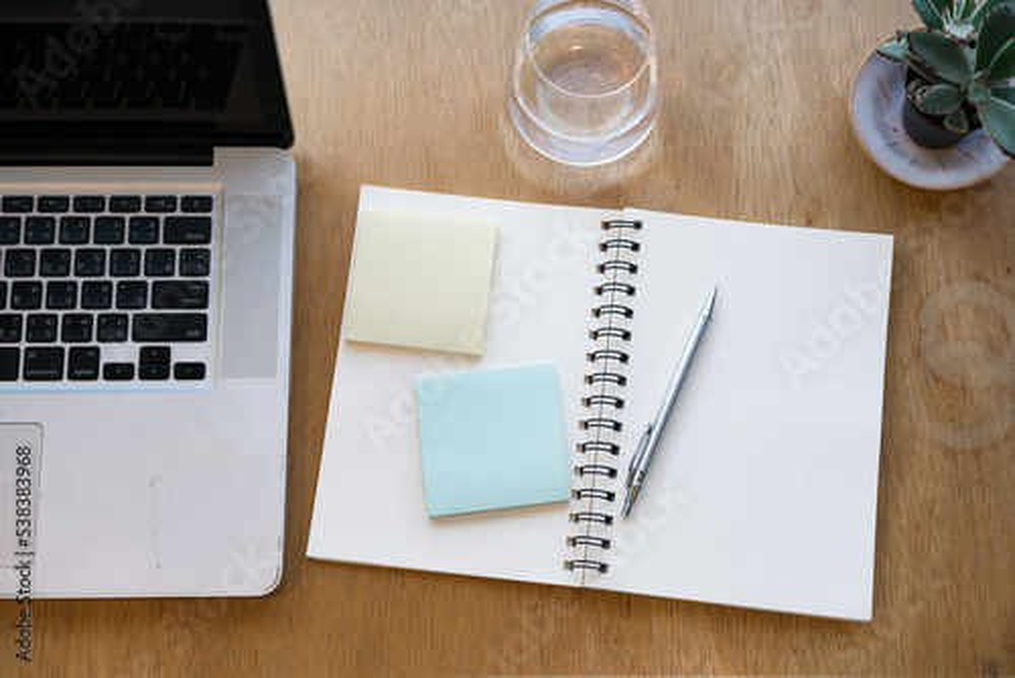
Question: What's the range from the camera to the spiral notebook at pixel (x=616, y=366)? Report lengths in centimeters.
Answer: I'd estimate 84.8 cm.

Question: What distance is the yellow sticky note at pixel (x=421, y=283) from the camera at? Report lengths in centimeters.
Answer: Roughly 85.5 cm from the viewpoint.

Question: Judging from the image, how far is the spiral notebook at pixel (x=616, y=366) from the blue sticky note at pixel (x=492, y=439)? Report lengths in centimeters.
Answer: The distance is about 7.9 cm.

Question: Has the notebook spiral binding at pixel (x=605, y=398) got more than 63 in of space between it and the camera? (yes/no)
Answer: no

